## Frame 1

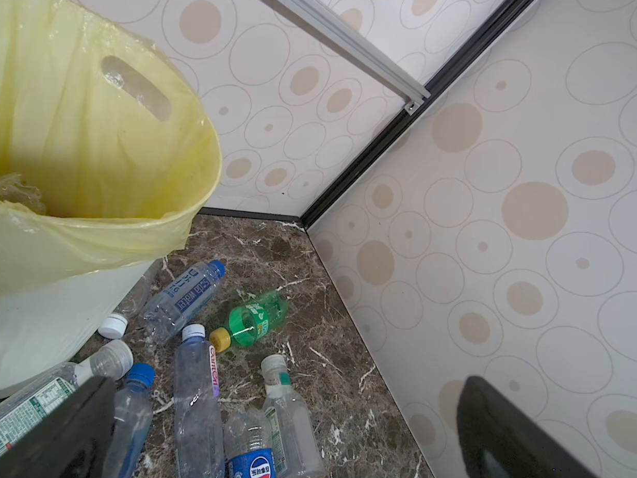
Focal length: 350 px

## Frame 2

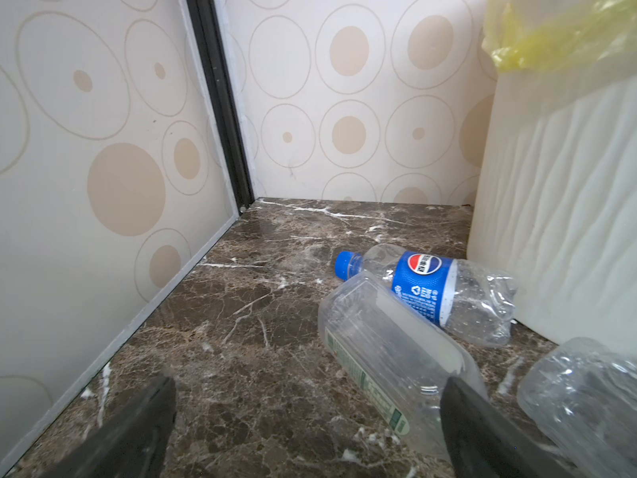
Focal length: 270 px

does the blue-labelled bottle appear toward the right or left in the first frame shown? left
